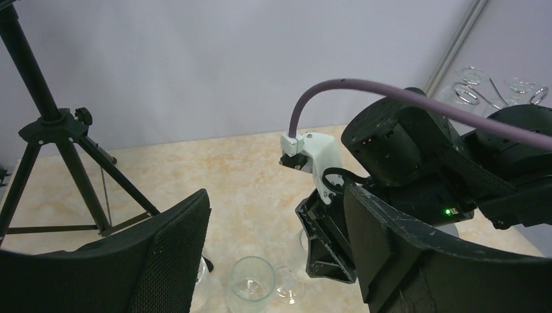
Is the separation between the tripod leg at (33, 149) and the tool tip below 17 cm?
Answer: no
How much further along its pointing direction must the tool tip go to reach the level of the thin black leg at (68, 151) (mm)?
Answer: Something like 162 mm.
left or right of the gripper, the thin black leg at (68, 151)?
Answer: From what I can see, left.
